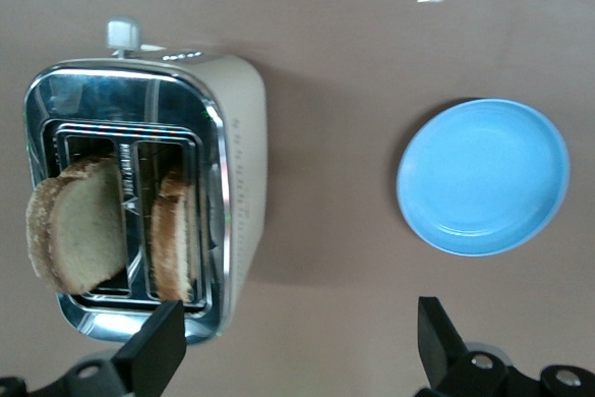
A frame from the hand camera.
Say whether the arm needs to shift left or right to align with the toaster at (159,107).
left
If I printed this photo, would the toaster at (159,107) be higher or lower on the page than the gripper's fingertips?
higher
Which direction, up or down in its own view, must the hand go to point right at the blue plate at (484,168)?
up
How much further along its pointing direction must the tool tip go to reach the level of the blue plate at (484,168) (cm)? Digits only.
31.4
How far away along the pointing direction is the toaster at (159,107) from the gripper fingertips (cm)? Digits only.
12.2
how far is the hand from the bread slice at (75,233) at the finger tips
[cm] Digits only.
21.3
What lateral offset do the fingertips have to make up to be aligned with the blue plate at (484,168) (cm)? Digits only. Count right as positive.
19.8
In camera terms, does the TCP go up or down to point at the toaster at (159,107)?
up
